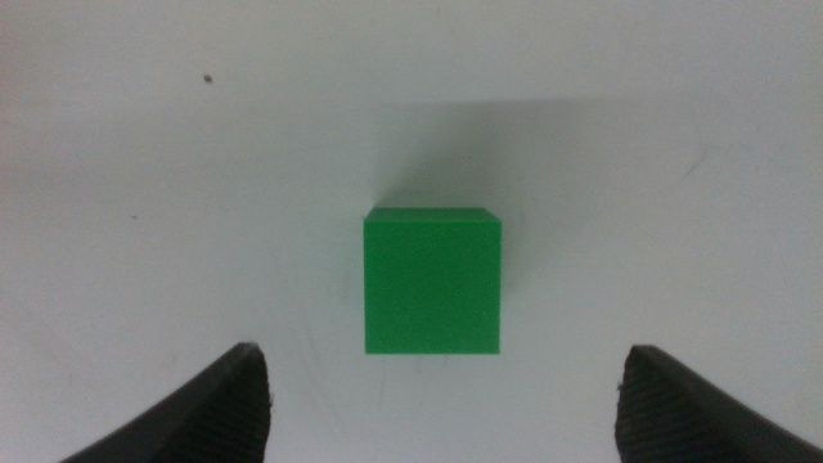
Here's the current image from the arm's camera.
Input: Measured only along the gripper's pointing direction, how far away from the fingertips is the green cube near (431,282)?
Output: 8.3 cm
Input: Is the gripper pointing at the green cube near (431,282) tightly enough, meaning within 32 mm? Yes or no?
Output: Yes
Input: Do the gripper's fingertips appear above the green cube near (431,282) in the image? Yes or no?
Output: No
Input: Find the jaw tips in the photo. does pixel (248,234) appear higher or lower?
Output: Higher
